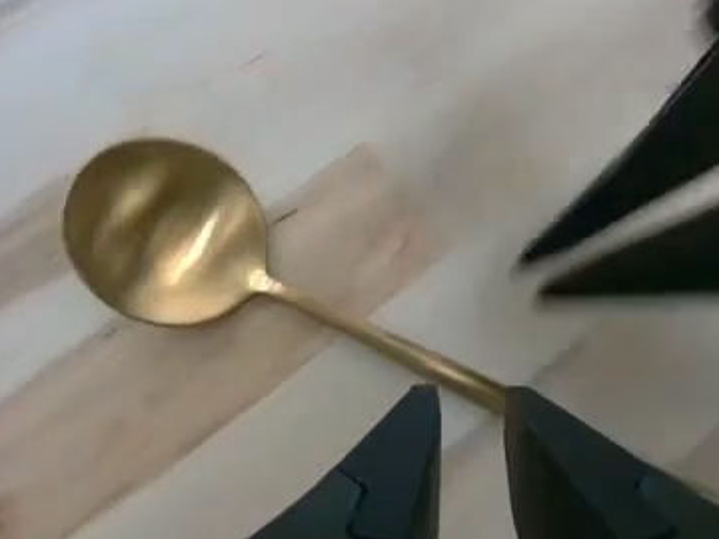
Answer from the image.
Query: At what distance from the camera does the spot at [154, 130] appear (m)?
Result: The depth is 0.200 m.
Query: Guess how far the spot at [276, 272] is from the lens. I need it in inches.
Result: 7.6 in, roughly.
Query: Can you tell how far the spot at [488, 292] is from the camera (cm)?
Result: Close to 19.3 cm.
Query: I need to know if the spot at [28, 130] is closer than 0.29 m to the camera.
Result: yes
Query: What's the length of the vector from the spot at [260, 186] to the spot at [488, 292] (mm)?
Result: 75 mm or so.
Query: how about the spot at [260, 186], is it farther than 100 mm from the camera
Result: yes
